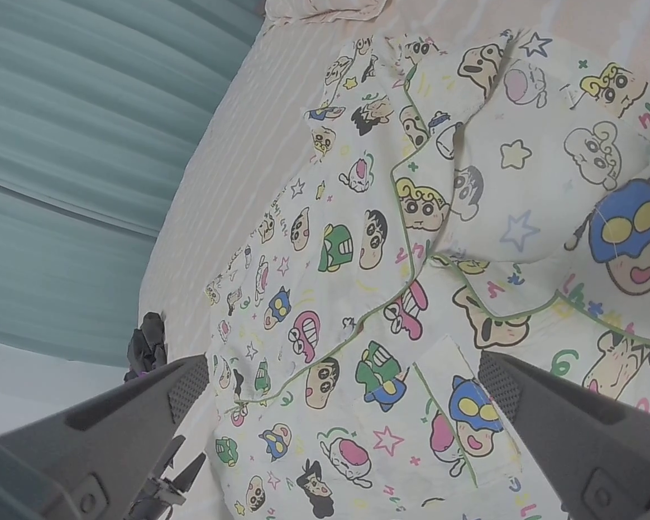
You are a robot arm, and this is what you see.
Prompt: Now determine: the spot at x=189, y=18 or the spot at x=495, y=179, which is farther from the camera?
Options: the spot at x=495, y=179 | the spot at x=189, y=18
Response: the spot at x=189, y=18

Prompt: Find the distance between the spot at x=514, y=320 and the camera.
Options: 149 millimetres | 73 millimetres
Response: 149 millimetres

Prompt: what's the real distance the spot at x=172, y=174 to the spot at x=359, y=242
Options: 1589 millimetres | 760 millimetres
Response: 1589 millimetres

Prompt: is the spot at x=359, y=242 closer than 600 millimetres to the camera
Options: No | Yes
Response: Yes

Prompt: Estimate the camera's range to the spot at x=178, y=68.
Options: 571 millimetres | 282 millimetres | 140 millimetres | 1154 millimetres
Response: 1154 millimetres

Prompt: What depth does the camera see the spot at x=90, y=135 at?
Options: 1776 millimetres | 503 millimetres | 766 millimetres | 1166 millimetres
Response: 1166 millimetres

